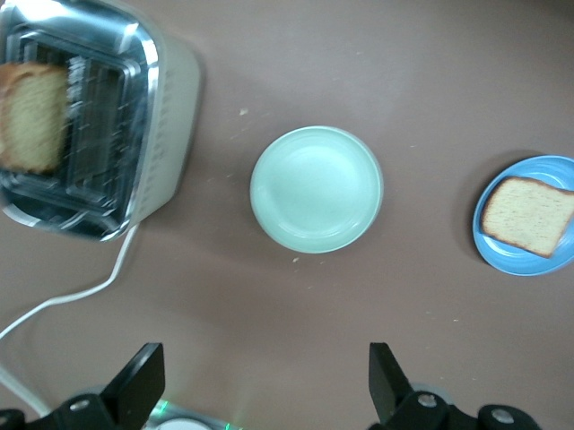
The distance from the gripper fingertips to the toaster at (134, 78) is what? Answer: roughly 30.2cm
